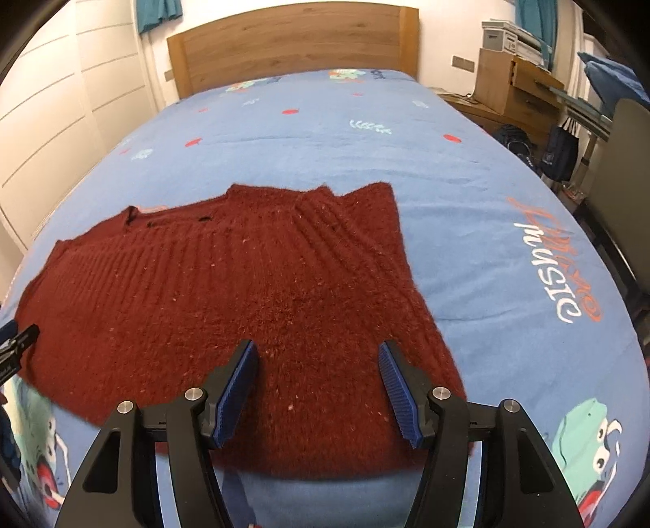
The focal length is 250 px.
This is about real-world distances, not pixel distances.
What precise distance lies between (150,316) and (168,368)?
1.72 inches

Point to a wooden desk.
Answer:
(516, 89)

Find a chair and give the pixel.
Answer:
[622,171]

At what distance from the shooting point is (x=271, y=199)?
229mm

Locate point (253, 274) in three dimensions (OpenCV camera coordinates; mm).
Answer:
(-44, -2, 162)

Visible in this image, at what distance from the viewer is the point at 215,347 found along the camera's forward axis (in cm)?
13.0

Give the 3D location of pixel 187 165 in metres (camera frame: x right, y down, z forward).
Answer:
(-0.235, -0.196, 0.366)

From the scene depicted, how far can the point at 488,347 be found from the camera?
0.503ft

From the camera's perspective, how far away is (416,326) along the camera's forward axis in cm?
12.9

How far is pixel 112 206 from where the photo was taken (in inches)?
12.70

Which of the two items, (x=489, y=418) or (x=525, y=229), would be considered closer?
(x=489, y=418)

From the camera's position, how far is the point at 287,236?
0.608 feet

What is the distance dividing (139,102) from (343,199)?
1.91 metres

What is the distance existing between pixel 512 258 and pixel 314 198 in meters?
0.21

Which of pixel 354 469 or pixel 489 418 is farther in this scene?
pixel 354 469

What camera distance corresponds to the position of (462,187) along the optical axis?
0.29m

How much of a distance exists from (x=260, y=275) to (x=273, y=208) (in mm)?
80

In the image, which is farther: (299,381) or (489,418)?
(299,381)

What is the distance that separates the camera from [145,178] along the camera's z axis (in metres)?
0.37
